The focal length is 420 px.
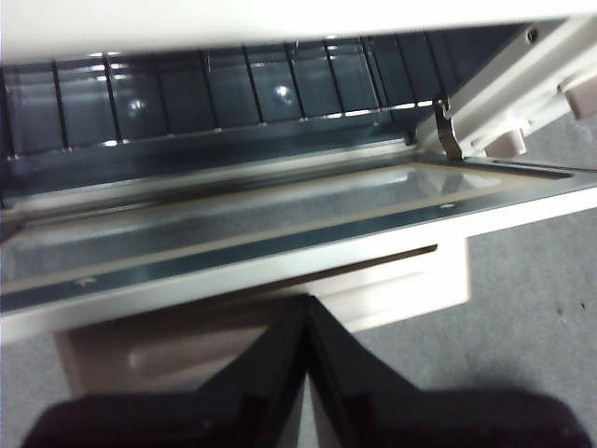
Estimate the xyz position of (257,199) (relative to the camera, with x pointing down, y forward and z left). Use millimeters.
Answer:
(-13, 220, 25)

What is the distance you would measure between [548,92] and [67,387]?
1.073 ft

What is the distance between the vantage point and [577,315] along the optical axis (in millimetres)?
356

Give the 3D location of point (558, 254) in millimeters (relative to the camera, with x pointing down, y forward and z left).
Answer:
(25, 365, -217)

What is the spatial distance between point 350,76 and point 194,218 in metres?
0.158

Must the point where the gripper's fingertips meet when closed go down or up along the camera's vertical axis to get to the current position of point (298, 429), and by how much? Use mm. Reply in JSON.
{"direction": "down", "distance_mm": 23}

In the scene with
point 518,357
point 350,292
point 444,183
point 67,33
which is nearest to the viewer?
point 67,33

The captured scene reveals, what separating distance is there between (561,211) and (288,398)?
0.119m

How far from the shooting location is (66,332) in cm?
12.7

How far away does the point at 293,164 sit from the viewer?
0.872 ft

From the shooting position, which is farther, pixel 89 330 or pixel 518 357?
pixel 518 357

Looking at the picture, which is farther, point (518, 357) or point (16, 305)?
point (518, 357)

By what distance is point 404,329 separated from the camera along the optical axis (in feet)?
1.057

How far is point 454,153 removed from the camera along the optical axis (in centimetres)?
26.1

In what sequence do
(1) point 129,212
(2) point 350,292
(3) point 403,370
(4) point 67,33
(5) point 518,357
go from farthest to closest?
(5) point 518,357 → (3) point 403,370 → (1) point 129,212 → (2) point 350,292 → (4) point 67,33

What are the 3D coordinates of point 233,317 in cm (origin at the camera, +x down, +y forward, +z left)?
(3.1, 14.3, 2.4)

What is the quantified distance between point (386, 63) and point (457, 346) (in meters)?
0.218

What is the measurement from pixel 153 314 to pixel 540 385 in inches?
12.68

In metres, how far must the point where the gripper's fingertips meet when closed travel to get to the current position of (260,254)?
0.025

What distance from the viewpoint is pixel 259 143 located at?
0.881 feet

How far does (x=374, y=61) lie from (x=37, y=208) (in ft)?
0.759

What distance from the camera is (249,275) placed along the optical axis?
12.0 cm

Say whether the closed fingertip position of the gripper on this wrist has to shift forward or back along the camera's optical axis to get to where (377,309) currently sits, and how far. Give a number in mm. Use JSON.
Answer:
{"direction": "forward", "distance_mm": 39}

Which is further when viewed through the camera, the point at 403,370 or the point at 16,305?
the point at 403,370

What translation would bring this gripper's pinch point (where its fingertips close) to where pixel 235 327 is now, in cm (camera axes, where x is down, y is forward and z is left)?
(0.5, 2.1, 2.5)

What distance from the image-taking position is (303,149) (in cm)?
27.4

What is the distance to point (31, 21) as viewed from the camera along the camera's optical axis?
0.094 m
